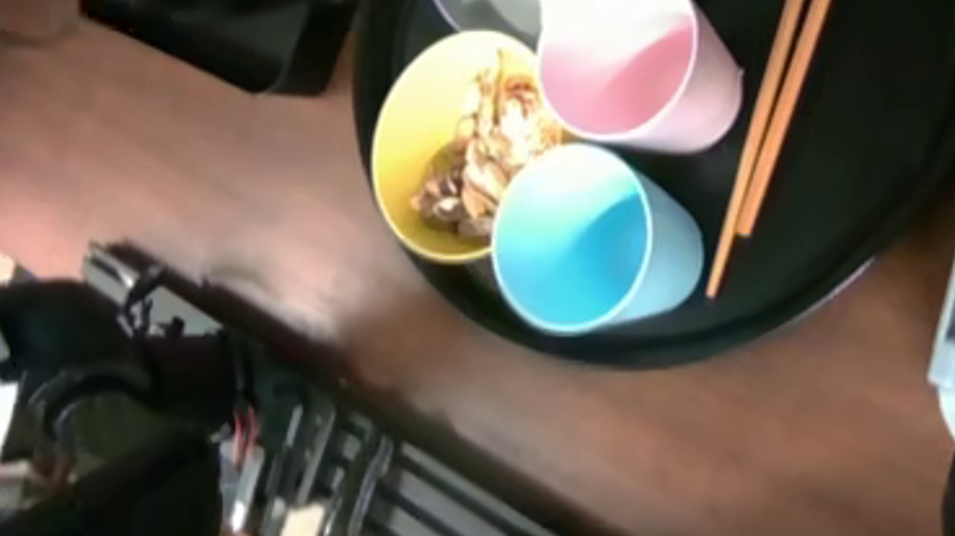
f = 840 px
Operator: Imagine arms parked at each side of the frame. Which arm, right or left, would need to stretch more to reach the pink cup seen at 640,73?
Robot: left
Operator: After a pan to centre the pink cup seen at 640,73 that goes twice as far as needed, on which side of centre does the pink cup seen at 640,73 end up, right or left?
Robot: left
